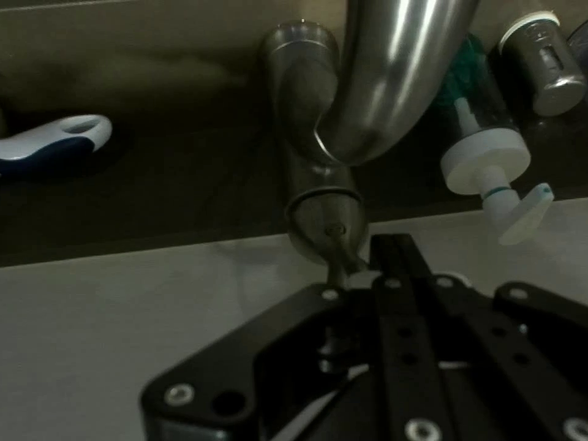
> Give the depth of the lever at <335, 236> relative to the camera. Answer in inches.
10 inches.
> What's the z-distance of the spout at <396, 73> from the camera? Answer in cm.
13 centimetres.
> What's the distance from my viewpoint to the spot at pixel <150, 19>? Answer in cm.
31 centimetres.
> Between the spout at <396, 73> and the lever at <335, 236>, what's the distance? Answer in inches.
5 inches.
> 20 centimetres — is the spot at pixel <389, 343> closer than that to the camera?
Yes.
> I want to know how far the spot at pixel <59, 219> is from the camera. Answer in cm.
38 centimetres.
